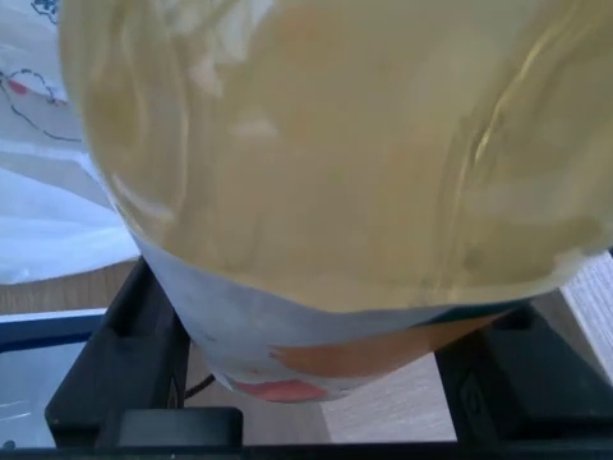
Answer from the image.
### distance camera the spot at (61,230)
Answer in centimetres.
The depth is 22.5 centimetres.

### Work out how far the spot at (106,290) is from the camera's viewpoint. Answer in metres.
0.265 metres.

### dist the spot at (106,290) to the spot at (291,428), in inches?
About 8.4 inches.

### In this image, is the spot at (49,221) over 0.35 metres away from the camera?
No

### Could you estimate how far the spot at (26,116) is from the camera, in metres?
I'd say 0.266 metres.

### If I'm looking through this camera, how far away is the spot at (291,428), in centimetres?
Looks like 37.4 centimetres.

